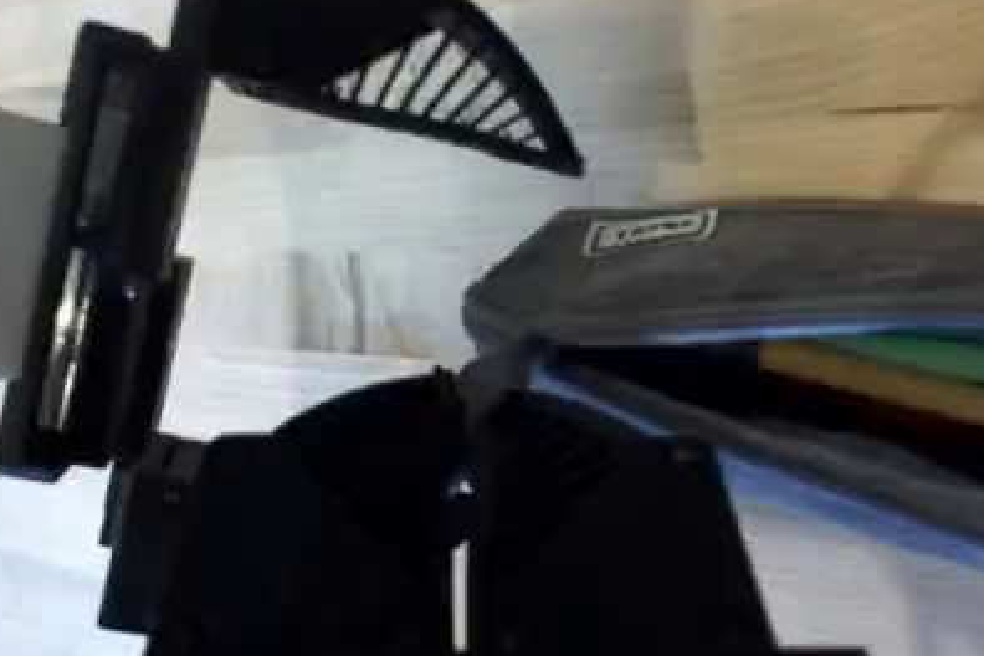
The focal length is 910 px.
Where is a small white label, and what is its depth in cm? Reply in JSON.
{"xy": [692, 224], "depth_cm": 25.9}
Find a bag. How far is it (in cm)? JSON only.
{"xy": [629, 289], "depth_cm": 23.3}
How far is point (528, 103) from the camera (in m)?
0.25
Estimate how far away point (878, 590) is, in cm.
30.7
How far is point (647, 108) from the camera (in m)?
0.34
